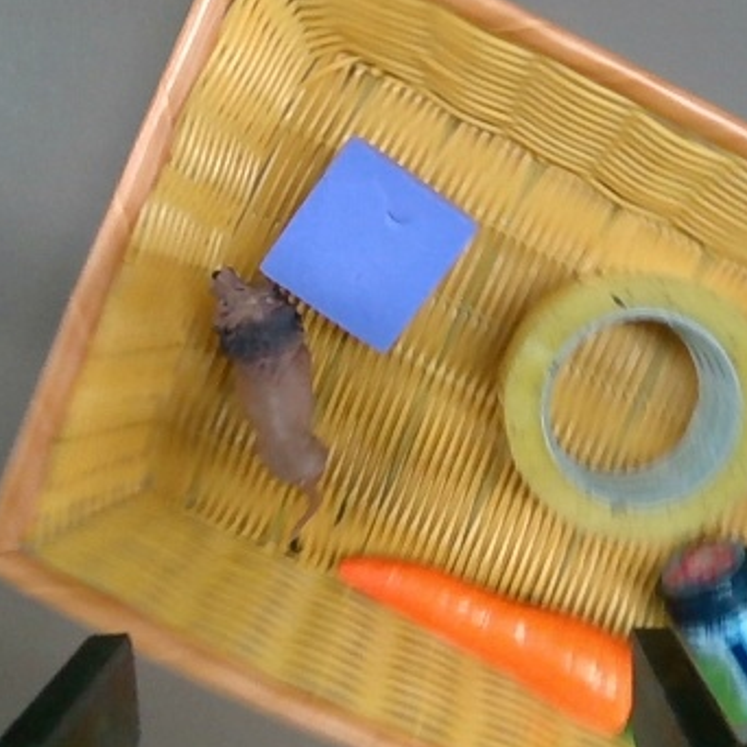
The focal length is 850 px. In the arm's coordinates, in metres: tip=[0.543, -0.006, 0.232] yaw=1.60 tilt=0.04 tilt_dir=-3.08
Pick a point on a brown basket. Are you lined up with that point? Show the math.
Brown basket: at (138, 518)
Where the gripper would land: (414, 427)
Error right in the picture: about -0.120 m
Error up in the picture: about -0.034 m
Picture right, in the arm's axes = (cos(yaw), sin(yaw)) = (cos(1.60), sin(1.60)) = (-0.029, 1.000)
Picture up, in the arm's axes = (-sin(yaw), cos(yaw)) = (-1.000, -0.029)
Move = error right * picture right + error up * picture up = -0.120 * (-0.029, 1.000) + (-0.034) * (-1.000, -0.029) = (0.037, -0.119) m
Target = tip + move = (0.543, -0.006) + (0.037, -0.119) = (0.580, -0.125) m
Distance to move = sqrt(0.037^2 + (-0.119)^2) = 0.125 m
Lined up (within 0.02 m)? 0.125 >= 0.02, so no
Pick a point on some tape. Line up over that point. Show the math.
Tape: at (662, 501)
Where the gripper would land: (414, 427)
Error right in the picture: about 0.103 m
Error up in the picture: about -0.024 m
Picture right, in the arm's axes = (cos(yaw), sin(yaw)) = (cos(1.60), sin(1.60)) = (-0.029, 1.000)
Picture up, in the arm's axes = (-sin(yaw), cos(yaw)) = (-1.000, -0.029)
Move = error right * picture right + error up * picture up = 0.103 * (-0.029, 1.000) + (-0.024) * (-1.000, -0.029) = (0.021, 0.104) m
Target = tip + move = (0.543, -0.006) + (0.021, 0.104) = (0.564, 0.098) m
Distance to move = sqrt(0.021^2 + 0.104^2) = 0.106 m
Lined up to begin with (within 0.02 m)? 0.106 >= 0.02, so no
